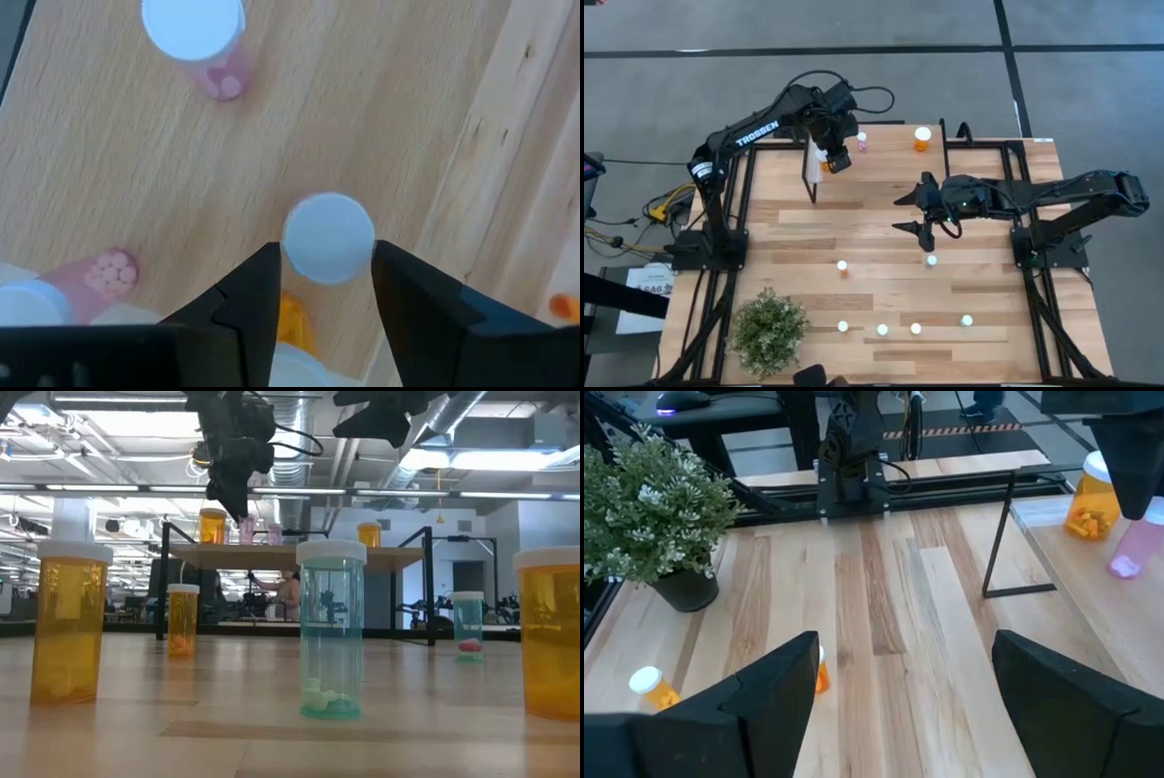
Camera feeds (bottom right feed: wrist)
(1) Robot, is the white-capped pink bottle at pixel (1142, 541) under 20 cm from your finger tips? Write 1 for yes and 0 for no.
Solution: 0
